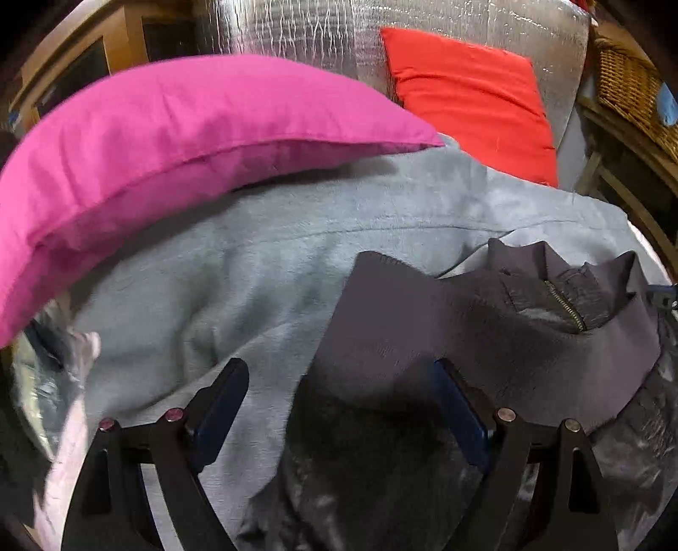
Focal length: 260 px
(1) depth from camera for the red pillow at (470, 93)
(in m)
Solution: About 0.329m.
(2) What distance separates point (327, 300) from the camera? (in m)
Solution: About 0.206m.
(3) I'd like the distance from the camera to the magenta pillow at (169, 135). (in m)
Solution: About 0.096m.
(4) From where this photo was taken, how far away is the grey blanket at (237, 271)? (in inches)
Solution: About 8.1in.
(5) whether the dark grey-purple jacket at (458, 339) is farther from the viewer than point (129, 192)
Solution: Yep.
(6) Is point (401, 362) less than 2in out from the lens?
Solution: Nope.
